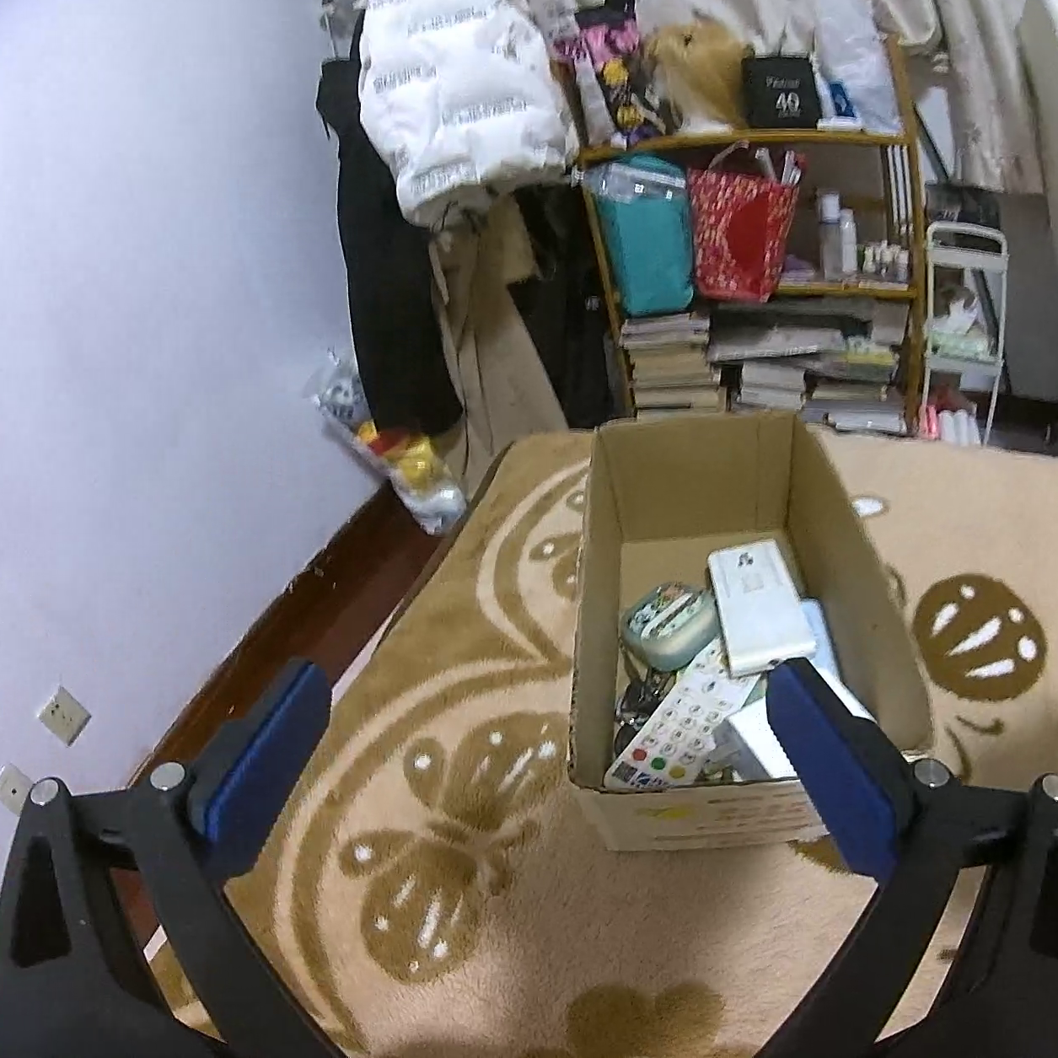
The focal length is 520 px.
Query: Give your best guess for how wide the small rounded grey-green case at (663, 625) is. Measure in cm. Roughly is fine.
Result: 6 cm
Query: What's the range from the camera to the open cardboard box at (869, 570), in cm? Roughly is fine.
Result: 22 cm
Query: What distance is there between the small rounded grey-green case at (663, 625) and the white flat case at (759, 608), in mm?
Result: 60 mm
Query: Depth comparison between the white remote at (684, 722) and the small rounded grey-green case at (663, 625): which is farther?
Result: The small rounded grey-green case
